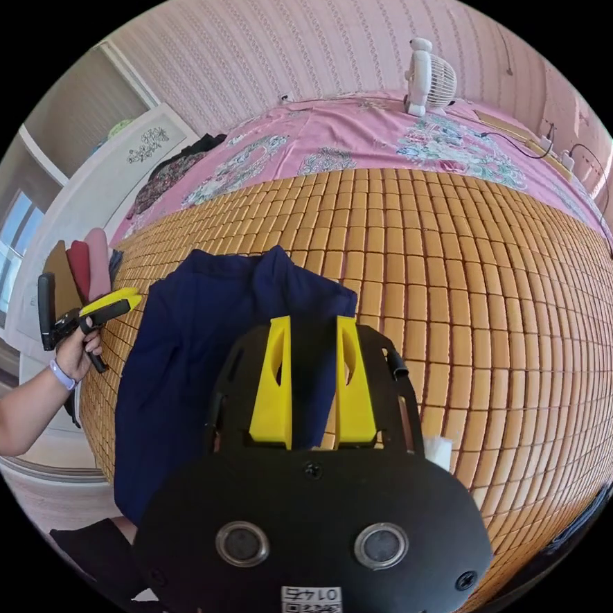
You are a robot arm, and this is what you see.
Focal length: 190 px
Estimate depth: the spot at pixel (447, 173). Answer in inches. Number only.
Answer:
9.0
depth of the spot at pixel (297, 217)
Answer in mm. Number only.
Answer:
268
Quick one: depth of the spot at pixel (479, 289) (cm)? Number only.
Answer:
15.2
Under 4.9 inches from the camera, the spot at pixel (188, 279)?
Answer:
Nope
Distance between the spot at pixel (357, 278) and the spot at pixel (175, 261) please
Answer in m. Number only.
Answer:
0.358
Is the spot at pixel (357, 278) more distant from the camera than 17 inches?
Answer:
Nope
